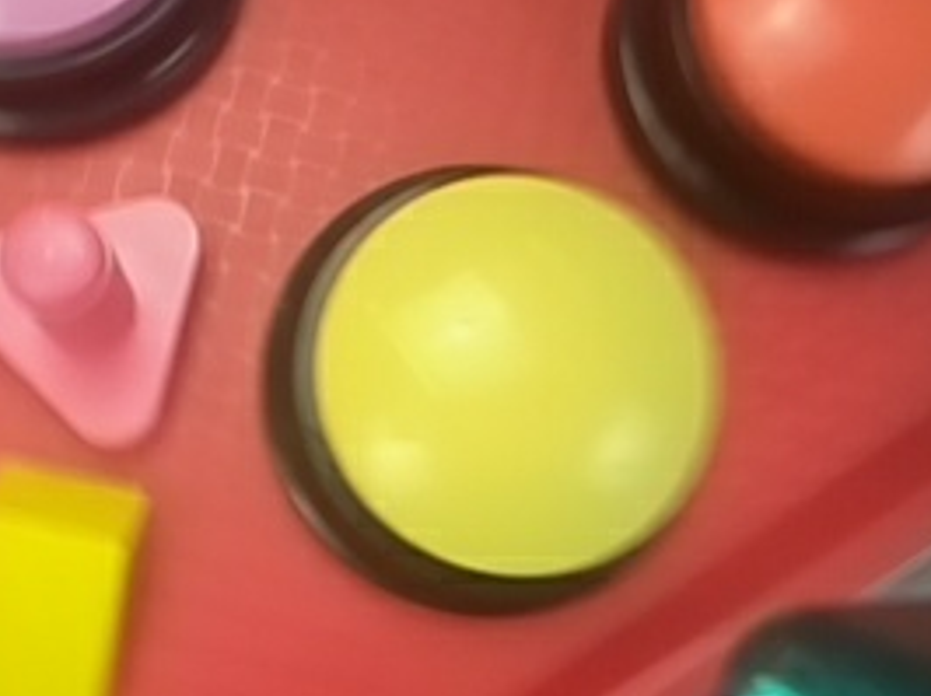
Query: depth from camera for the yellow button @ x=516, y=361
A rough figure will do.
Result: 20cm
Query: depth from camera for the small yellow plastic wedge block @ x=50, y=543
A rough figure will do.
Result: 20cm
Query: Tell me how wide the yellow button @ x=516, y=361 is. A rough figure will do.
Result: 7cm
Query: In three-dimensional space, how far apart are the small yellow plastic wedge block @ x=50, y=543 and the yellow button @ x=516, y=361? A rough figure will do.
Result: 9cm
